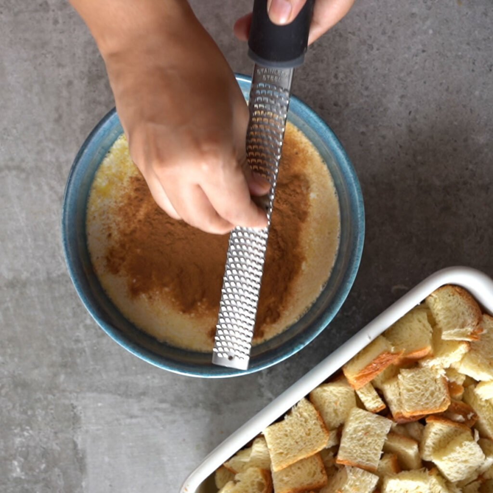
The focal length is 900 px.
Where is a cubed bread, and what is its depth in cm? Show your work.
Location: (296, 435)
Opposite edges: (271, 468), (317, 412)
Size in pixels = √((317 - 271)² + (468 - 412)²) = 72 px
Physical size ≈ 5.3 cm
Depth = focal length · physical size / size in pixels = 900 · 5.3 / 72 = 66.2 cm
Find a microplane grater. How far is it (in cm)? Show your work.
Location: (252, 240)
Opposite edges: (229, 365), (276, 69)
Size in pixels = √((276 - 229)² + (365 - 69)²) = 300 px
Physical size ≈ 20.4 cm
Depth = focal length · physical size / size in pixels = 900 · 20.4 / 300 = 61.2 cm
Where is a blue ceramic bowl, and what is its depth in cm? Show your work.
Location: (200, 358)
Opposite edges: (69, 265), (362, 240)
Size in pixels = √((362 - 69)² + (265 - 240)²) = 294 px
Physical size ≈ 21.7 cm
Depth = focal length · physical size / size in pixels = 900 · 21.7 / 294 = 66.4 cm
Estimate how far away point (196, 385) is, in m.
0.734
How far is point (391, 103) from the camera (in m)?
0.738
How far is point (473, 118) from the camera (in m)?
0.740
